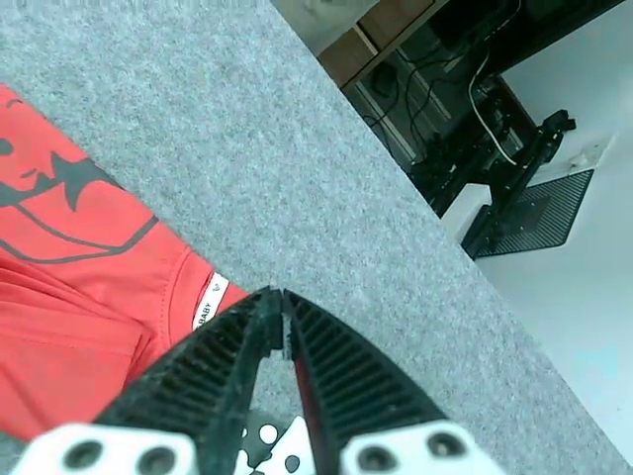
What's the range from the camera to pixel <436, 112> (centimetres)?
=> 134
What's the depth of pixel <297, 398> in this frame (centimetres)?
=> 29
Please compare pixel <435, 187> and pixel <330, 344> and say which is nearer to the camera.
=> pixel <330, 344>
